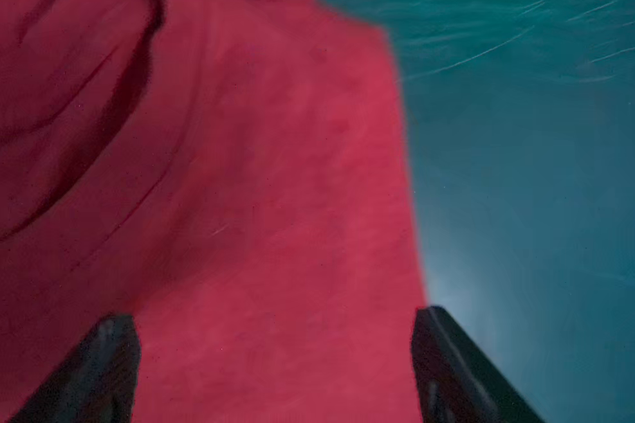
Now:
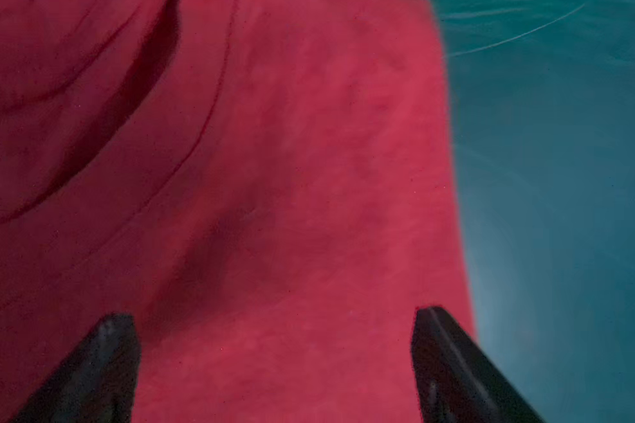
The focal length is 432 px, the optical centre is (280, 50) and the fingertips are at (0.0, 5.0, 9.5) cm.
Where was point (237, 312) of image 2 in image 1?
[210, 319]
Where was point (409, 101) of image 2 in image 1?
[366, 123]
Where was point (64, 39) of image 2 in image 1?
[49, 76]
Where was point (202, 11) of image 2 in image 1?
[174, 48]
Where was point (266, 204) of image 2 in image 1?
[234, 221]
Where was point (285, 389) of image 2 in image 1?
[255, 389]
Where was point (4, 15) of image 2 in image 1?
out of view
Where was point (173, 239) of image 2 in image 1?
[149, 254]
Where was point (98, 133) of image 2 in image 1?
[80, 160]
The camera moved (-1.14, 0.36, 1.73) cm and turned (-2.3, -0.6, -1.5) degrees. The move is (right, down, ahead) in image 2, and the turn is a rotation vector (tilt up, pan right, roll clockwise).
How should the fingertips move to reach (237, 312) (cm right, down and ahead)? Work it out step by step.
Match in image 1: (210, 319)
Lens distortion: small
Without the rotation = (210, 319) rotated by (2.3, 0.6, 1.5) degrees = (210, 293)
Disparity in x = 210 - 237 = -27 px
Pixels from centre = 210 - 280 = -70 px
Depth = (focal length * move right - pixels from centre * move ahead) / disparity = (432 * (-1.14) - (-70) * 1.73) / (-27) = (-492.48 - (-121.1)) / (-27) = -371.38 / (-27) = 13.8 cm
Right of the camera: about -1.3 cm
Down from the camera: about 7.9 cm
Offset = (right, down, depth) - fingertips = (-1.3, 7.9, 13.8) - (0.0, 5.0, 9.5) = (-1.3, 2.9, 4.3) cm
Is that point where the fingertips would close? no
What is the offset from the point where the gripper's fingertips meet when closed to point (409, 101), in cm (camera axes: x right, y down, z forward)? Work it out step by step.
Match in image 1: (366, 123)
Lens distortion: small
Without the rotation = (366, 123) rotated by (2.3, 0.6, 1.5) degrees = (368, 108)
Disparity in x = 368 - 409 = -41 px
Pixels from centre = 368 - 280 = 88 px
Depth = (focal length * move right - pixels from centre * move ahead) / disparity = (432 * (-1.14) - 88 * 1.73) / (-41) = (-492.48 - 152.24) / (-41) = -644.72 / (-41) = 15.7 cm
Right of the camera: about 4.7 cm
Down from the camera: about 1.7 cm
Offset = (right, down, depth) - fingertips = (4.7, 1.7, 15.7) - (0.0, 5.0, 9.5) = (4.7, -3.3, 6.2) cm
Is that point where the fingertips would close? no
